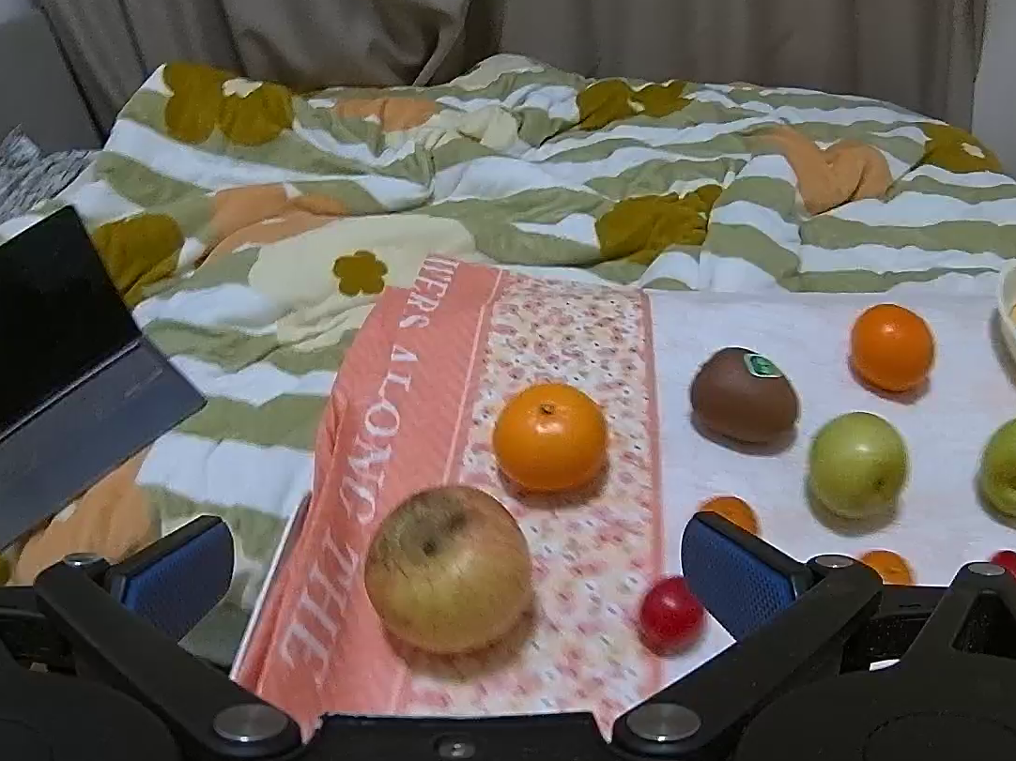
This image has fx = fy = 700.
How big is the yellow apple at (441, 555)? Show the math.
Actual span ≈ 7.5 cm
Opposite edges: (413, 494), (486, 651)
Apparent span = √((486 - 413)² + (651 - 494)²) = 173 px
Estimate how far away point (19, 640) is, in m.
0.084
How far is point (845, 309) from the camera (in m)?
0.449
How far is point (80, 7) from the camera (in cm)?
131.2
